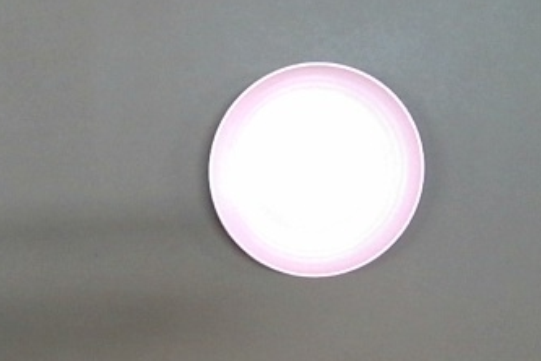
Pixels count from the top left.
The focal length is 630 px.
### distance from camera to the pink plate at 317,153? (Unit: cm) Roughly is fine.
59

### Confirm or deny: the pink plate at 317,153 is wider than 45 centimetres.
No

